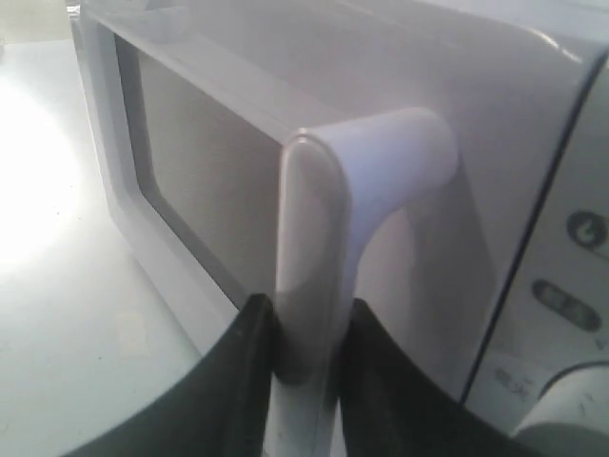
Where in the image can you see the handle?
[314, 210]

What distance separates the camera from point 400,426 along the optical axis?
6.6 cm

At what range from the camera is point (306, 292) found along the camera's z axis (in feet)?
0.329

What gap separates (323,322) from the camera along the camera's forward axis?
100 mm

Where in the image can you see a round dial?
(571,410)

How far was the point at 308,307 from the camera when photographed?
10.1 centimetres

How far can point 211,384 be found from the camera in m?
0.074
